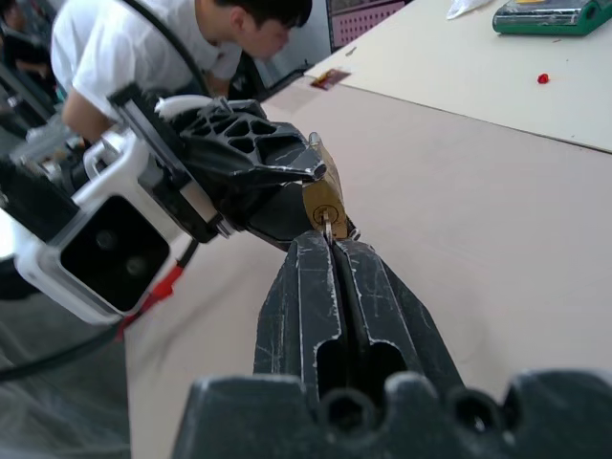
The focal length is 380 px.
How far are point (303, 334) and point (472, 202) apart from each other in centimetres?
26.2

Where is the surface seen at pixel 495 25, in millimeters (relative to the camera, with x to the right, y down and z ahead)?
(247, -257, 470)

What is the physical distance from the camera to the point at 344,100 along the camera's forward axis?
1.770ft

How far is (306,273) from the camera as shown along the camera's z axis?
7.2 centimetres

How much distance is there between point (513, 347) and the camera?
7.77 inches

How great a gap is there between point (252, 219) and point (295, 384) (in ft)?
0.40

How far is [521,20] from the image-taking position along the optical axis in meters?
0.44

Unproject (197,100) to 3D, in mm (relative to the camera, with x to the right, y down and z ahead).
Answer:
(-48, -59, 174)

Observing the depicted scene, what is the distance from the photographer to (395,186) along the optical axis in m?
0.34

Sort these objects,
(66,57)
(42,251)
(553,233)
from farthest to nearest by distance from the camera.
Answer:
1. (66,57)
2. (553,233)
3. (42,251)

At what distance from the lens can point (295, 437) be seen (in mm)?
48

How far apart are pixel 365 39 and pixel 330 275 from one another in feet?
2.52

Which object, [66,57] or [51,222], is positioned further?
[66,57]

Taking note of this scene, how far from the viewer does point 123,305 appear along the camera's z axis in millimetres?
159

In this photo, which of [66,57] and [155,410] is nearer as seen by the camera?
[155,410]

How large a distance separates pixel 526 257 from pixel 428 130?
19.7 centimetres

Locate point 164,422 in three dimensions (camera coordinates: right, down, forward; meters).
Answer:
(-0.098, 0.140, 0.270)

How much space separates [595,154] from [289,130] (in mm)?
260

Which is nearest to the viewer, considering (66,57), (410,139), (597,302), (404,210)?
(597,302)

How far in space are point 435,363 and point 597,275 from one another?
0.20 meters

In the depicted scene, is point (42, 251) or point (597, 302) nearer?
point (42, 251)

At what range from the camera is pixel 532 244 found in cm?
23.8

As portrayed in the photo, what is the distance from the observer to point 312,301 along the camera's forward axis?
0.217 feet
